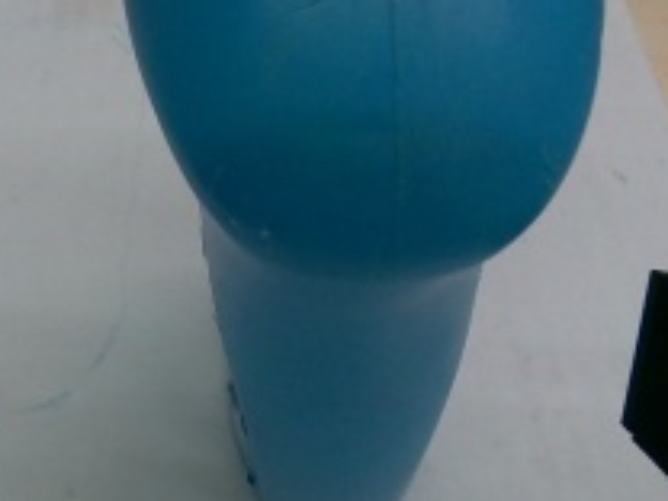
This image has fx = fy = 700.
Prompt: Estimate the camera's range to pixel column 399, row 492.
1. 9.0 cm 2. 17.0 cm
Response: 2

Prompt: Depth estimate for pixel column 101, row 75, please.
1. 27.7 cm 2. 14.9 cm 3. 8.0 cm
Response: 1

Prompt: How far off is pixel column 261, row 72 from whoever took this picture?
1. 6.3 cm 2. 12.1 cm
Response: 1

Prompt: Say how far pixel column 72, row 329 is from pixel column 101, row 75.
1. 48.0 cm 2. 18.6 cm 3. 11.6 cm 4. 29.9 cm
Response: 3

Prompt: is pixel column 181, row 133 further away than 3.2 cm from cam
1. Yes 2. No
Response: 1

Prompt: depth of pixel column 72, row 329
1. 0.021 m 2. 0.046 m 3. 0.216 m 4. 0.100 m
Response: 3

